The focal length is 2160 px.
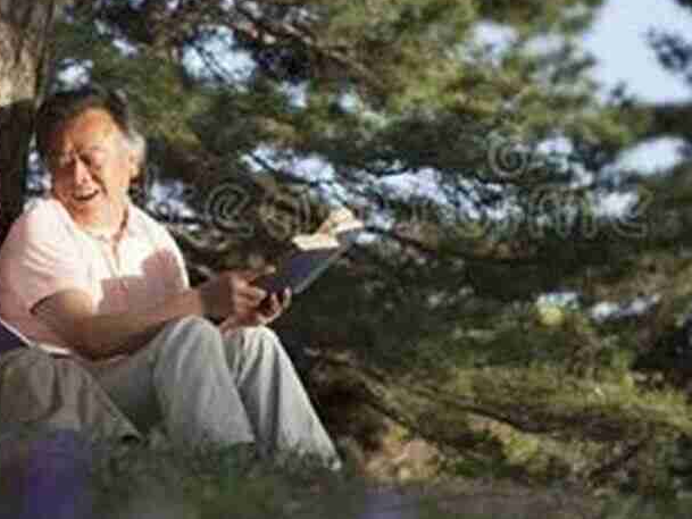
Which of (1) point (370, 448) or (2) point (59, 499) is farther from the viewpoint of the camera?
(1) point (370, 448)

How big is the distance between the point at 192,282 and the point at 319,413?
3.50 ft

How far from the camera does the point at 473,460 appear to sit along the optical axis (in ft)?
40.6

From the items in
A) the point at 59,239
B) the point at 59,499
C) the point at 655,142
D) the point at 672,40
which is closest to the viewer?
the point at 59,499

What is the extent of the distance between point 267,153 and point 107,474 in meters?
9.52

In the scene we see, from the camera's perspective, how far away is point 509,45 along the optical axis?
43.2 ft

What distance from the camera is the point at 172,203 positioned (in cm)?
1229

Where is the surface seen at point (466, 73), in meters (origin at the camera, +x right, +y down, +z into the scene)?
(0.72, -1.11, 12.80)

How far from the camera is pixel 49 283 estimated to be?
5072 mm

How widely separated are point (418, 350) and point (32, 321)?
277 inches

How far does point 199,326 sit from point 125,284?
0.63 m

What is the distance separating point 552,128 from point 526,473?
6.55 feet

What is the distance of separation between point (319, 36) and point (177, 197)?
129cm

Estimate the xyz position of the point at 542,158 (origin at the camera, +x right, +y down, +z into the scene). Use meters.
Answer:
(1.09, -0.56, 11.92)

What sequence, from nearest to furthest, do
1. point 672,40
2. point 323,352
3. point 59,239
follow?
1. point 59,239
2. point 672,40
3. point 323,352

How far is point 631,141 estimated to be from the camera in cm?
1121

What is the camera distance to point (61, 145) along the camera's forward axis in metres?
5.33

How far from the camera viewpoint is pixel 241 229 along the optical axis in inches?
479

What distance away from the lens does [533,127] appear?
39.9 feet

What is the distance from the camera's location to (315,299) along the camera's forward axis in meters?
11.9

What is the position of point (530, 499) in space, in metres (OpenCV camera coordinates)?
(0.28, 0.36, 3.28)

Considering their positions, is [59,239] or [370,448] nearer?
[59,239]

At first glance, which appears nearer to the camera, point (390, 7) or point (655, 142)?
point (655, 142)
